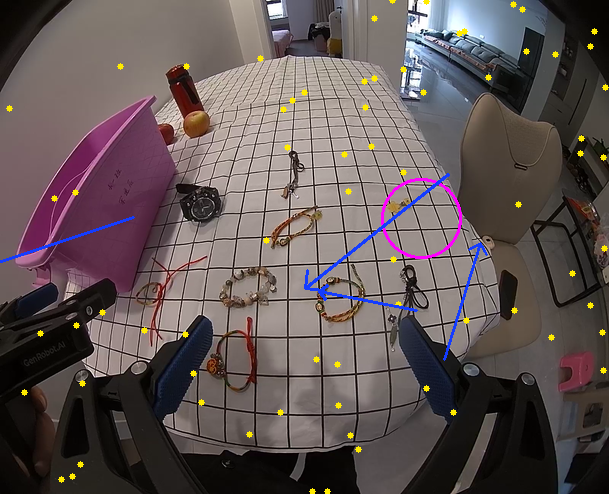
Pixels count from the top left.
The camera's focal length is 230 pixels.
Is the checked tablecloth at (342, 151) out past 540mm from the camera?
No.
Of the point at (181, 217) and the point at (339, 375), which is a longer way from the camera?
The point at (181, 217).
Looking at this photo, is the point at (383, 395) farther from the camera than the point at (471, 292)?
No.
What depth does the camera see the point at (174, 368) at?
Roughly 70mm.
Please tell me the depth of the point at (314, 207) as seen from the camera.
Roughly 345mm.
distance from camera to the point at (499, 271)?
Roughly 576mm.
